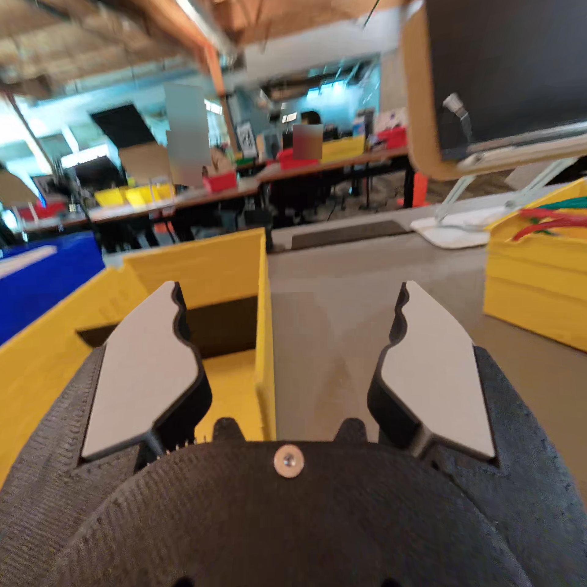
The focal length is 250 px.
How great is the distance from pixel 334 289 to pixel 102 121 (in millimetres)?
1845

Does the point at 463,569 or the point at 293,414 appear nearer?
the point at 463,569

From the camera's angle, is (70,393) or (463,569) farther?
(70,393)

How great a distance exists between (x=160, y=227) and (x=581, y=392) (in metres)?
4.694

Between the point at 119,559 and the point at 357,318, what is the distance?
0.296 metres

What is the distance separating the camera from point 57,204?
6.429 feet

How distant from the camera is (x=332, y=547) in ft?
0.130

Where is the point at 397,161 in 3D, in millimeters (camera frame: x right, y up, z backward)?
(691, 878, -1639)

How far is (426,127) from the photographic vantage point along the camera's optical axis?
35.3 cm

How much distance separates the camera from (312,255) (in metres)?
0.508

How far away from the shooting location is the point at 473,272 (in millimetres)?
357

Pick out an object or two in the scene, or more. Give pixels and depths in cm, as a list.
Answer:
- yellow bin [537, 295]: 22.7 cm
- yellow box [263, 317]: 17.3 cm
- bare grey table [349, 286]: 38.4 cm

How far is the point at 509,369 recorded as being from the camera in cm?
21.9

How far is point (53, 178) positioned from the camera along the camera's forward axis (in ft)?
8.336

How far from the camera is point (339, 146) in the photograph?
1.589 meters

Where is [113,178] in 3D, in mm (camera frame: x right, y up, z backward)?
(-1734, 1111, -2378)

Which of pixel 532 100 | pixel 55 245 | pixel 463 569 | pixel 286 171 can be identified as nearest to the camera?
pixel 463 569

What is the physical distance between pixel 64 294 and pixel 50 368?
1.064 ft
